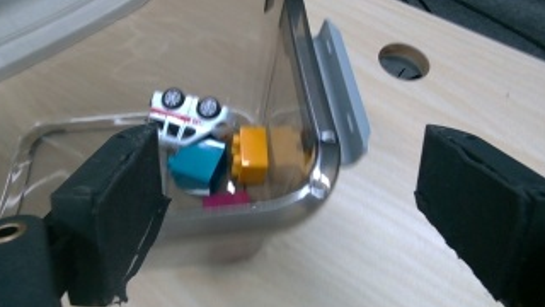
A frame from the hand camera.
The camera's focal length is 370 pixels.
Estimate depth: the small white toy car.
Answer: Maybe 26.4 cm.
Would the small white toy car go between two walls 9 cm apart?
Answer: yep
